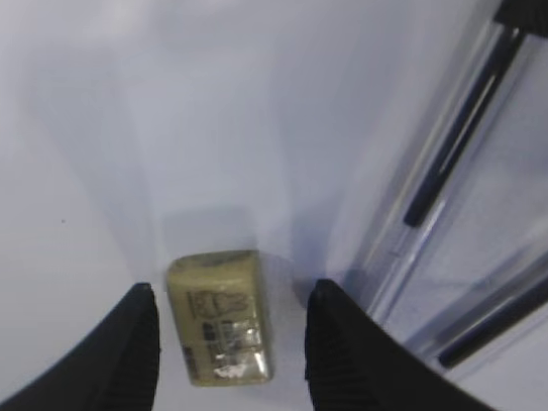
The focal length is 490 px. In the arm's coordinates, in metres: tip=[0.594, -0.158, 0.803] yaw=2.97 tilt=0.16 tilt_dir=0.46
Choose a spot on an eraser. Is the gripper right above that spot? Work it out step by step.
Eraser: at (219, 315)
Going straight down, the gripper lands at: (228, 295)
Gap right in the image ≈ -0.002 m
Gap up in the image ≈ -0.002 m
Image right, in the arm's axes = (cos(yaw), sin(yaw)) = (cos(2.97), sin(2.97)) = (-0.985, 0.171)
Image up, in the arm's axes = (-sin(yaw), cos(yaw)) = (-0.171, -0.985)
Move = gap right × image right + gap up × image up = -0.002 × (-0.985, 0.171) + (-0.002) × (-0.171, -0.985) = (0.002, 0.002) m
New position = tip + move = (0.594, -0.158) + (0.002, 0.002) = (0.596, -0.156) m
Length of the move = √(0.002² + 0.002²) = 0.003 m
Lined up (within 0.02 m)? 0.003 < 0.02, so yes
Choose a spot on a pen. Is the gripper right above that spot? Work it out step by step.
Pen: at (458, 162)
Going straight down, the gripper lands at: (228, 295)
Gap right in the image ≈ 0.050 m
Gap up in the image ≈ 0.034 m
Image right, in the arm's axes = (cos(yaw), sin(yaw)) = (cos(2.97), sin(2.97)) = (-0.985, 0.171)
Image up, in the arm's axes = (-sin(yaw), cos(yaw)) = (-0.171, -0.985)
Move = gap right × image right + gap up × image up = 0.050 × (-0.985, 0.171) + 0.034 × (-0.171, -0.985) = (-0.055, -0.025) m
New position = tip + move = (0.594, -0.158) + (-0.055, -0.025) = (0.539, -0.183) m
Length of the move = √((-0.055)² + (-0.025)²) = 0.060 m
Lined up (within 0.02 m)? 0.060 ≥ 0.02, so no
